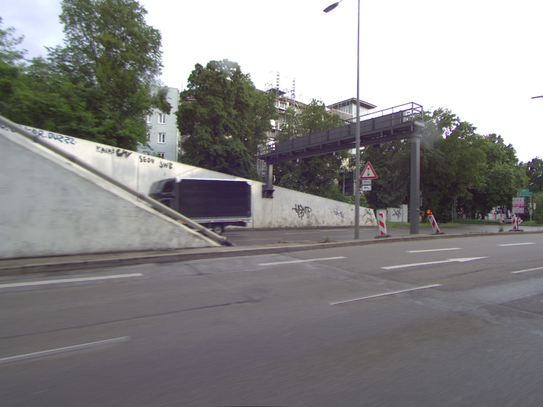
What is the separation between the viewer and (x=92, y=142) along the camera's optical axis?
795 inches

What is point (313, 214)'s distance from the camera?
101ft

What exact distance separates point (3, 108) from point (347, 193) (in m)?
28.6

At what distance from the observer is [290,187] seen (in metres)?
29.3

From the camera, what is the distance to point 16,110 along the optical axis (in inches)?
811

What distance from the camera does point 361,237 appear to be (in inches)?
557

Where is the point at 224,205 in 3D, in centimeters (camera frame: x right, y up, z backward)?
(-287, -11, -2015)

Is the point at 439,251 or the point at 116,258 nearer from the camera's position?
the point at 116,258

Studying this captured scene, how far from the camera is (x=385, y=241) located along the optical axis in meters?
13.9

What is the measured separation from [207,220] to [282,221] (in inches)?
386

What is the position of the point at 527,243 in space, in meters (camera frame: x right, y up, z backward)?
(10.72, -1.61, -14.54)

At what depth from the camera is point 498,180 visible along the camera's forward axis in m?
62.5

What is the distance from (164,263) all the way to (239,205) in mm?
12887

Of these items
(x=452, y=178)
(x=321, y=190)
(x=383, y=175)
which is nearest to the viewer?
(x=321, y=190)

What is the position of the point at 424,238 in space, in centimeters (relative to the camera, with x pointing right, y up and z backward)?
(695, -153, -1556)

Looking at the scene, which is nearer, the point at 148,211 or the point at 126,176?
the point at 148,211

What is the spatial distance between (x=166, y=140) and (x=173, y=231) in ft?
131

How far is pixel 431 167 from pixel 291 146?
26.9 m

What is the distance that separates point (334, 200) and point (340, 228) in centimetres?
611

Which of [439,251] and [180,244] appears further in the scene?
[439,251]

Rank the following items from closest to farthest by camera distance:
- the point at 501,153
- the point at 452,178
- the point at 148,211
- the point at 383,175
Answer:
the point at 148,211, the point at 383,175, the point at 452,178, the point at 501,153

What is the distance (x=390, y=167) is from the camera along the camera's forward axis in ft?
141

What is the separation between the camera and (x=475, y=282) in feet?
22.5
